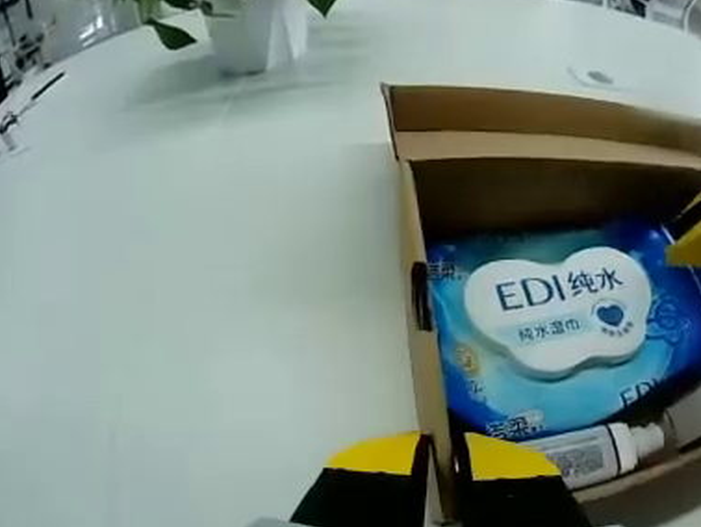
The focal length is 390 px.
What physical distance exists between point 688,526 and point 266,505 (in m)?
0.233

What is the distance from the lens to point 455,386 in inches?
6.62

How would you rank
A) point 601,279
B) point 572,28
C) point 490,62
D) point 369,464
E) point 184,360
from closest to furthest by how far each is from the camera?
1. point 369,464
2. point 601,279
3. point 184,360
4. point 490,62
5. point 572,28

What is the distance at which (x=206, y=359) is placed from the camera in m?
0.230

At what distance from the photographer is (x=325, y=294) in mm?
250

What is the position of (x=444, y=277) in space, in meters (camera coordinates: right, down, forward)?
(0.050, 0.008, 0.205)

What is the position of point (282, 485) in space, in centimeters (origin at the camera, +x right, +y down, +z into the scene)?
(-4.1, 11.3, 17.9)

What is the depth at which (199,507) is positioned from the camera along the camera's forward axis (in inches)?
6.82

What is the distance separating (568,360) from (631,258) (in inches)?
3.31

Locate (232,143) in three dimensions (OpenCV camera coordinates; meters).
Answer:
(-0.124, -0.117, 0.372)

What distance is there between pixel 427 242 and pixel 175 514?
21.7 cm

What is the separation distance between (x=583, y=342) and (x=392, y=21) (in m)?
0.627

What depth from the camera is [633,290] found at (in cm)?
17.5

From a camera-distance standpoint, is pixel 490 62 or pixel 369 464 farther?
pixel 490 62

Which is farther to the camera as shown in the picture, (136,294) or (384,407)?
(136,294)

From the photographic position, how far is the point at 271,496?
17.6 centimetres

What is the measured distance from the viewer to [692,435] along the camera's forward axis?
0.128 metres

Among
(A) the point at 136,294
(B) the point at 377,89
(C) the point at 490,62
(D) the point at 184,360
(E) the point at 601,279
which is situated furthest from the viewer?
(C) the point at 490,62

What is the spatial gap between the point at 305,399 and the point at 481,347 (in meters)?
0.100

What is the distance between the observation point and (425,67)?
1.466ft

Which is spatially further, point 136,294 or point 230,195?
point 230,195

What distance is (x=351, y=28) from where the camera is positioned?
56.9 centimetres

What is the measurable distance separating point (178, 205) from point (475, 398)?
28.5 centimetres
